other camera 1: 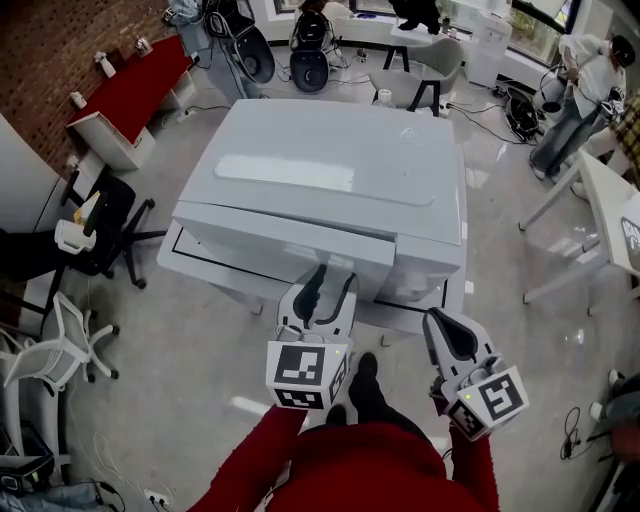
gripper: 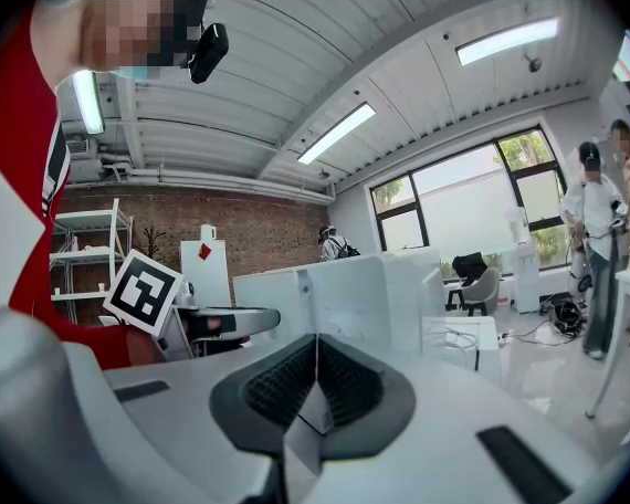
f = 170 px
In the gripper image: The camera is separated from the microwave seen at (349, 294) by 0.15 m.
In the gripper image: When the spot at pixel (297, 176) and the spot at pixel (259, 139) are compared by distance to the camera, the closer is the spot at pixel (259, 139).
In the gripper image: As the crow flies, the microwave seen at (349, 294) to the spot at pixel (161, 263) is 2.72 m.
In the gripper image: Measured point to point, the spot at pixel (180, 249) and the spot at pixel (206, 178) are 1.14 m apart.
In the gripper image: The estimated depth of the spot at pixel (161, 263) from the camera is 1.82 m.
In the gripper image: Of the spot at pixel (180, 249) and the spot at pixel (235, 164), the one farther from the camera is the spot at pixel (235, 164).
